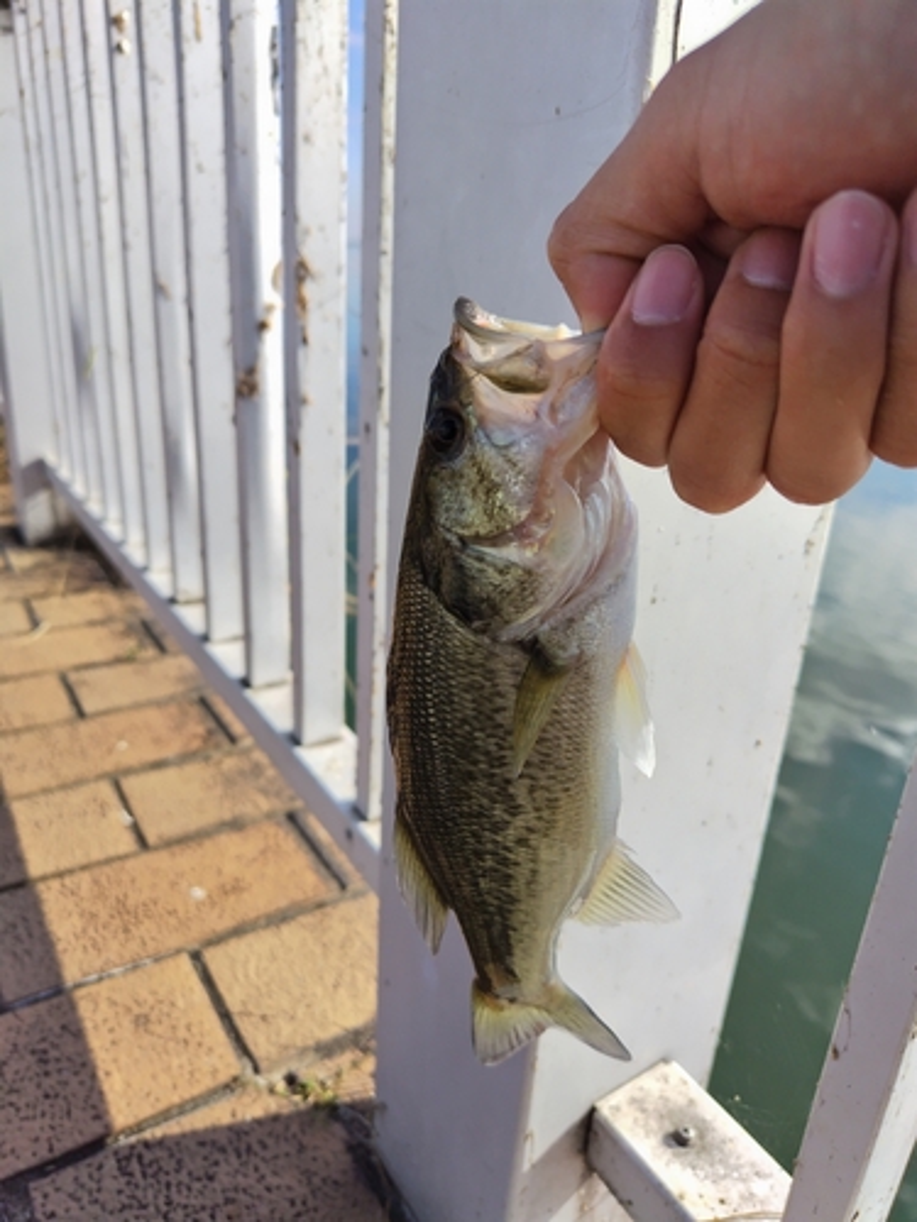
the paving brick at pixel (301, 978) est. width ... 11.0 cm
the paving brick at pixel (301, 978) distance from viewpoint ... 97.4 cm
